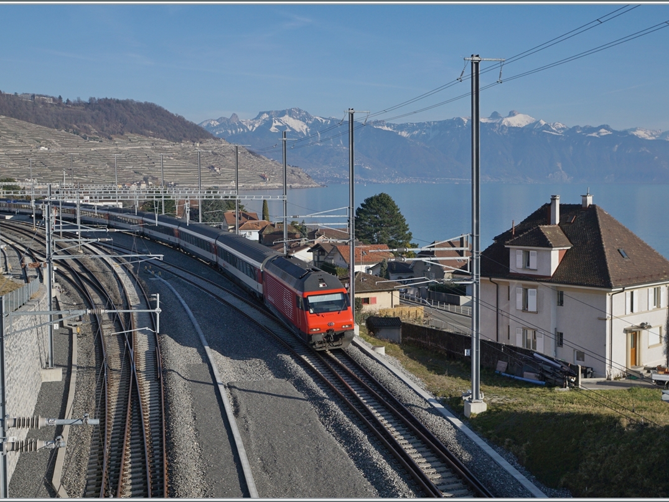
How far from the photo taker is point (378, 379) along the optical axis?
19924mm

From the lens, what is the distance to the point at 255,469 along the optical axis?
14.2 m

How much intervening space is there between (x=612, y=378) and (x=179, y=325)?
18315 mm

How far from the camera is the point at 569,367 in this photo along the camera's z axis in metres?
23.6

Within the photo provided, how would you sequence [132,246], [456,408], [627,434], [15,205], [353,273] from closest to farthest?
[627,434] < [456,408] < [353,273] < [132,246] < [15,205]

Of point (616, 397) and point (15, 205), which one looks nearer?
point (616, 397)

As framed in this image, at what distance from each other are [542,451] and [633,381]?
13040 mm

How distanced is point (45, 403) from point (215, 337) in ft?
22.0

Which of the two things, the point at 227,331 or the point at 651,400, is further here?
the point at 227,331

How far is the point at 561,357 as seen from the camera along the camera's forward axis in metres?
28.9

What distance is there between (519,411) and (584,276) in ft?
43.9

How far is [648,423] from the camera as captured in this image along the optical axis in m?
13.7

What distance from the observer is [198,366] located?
21524 millimetres

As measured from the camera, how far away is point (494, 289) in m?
32.0

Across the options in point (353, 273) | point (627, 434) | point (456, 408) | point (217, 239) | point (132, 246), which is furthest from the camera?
point (132, 246)

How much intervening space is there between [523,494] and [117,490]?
862cm

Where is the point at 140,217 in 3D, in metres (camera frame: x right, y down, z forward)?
(-17.85, -3.07, 58.63)

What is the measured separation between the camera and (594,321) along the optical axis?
90.5ft

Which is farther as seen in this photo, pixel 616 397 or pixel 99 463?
pixel 616 397

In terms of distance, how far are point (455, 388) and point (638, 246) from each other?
1601 centimetres

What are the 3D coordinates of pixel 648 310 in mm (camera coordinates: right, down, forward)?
(14274, 2700, 28912)

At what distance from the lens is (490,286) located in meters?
32.3

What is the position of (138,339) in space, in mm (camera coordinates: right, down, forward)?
(-7836, 3520, 25410)
